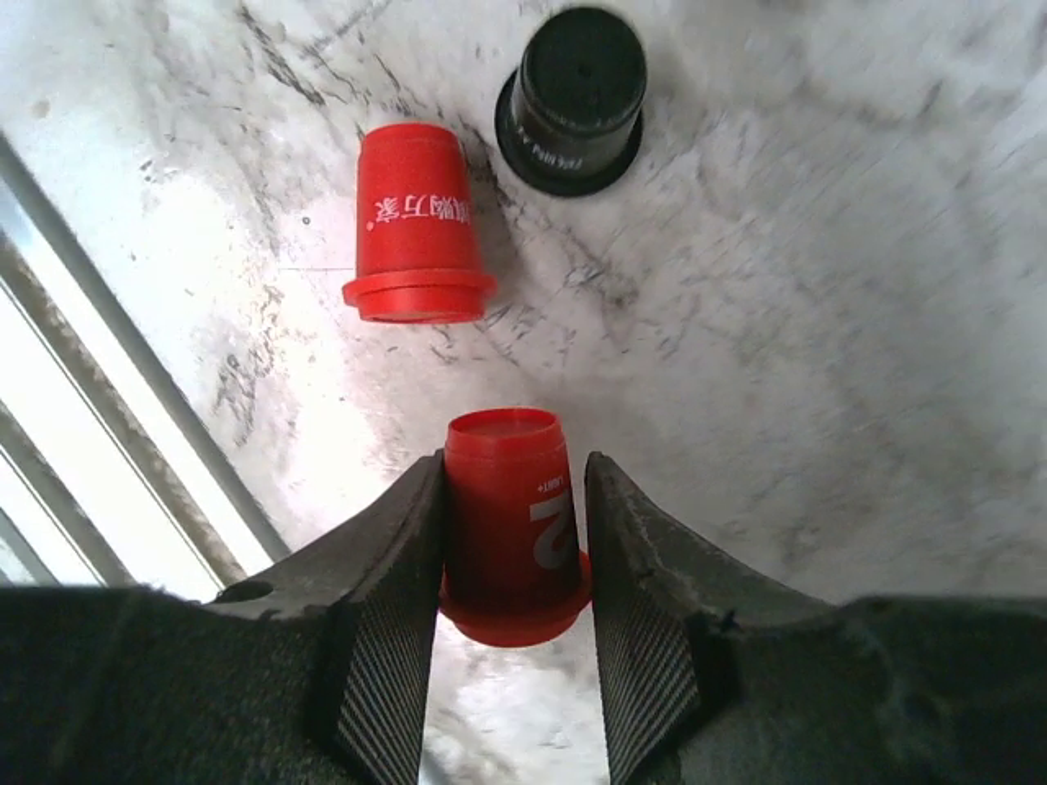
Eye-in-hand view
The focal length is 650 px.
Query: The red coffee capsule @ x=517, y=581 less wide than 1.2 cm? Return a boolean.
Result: false
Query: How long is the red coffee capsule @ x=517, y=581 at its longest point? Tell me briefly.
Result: It's 5.0 cm long.
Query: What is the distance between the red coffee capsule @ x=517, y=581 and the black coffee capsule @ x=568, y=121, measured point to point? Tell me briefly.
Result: Just about 9.1 cm.
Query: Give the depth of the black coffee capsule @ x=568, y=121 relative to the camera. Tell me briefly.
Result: It's 12.5 cm away.
